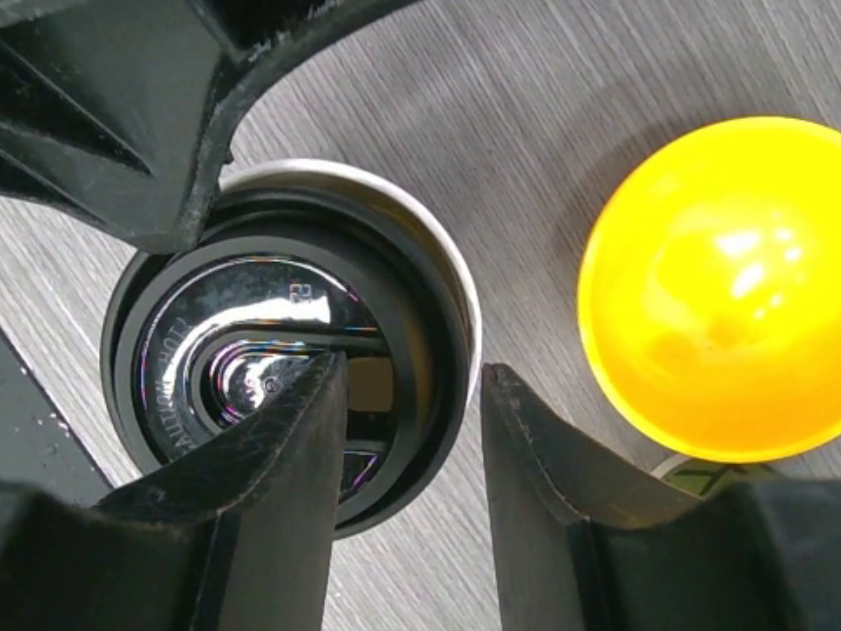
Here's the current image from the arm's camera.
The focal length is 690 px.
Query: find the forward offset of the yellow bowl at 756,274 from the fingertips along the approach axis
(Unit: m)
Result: Around 0.085 meters to go.
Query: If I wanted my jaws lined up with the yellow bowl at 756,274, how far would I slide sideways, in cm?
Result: Probably 12.5 centimeters to the right.
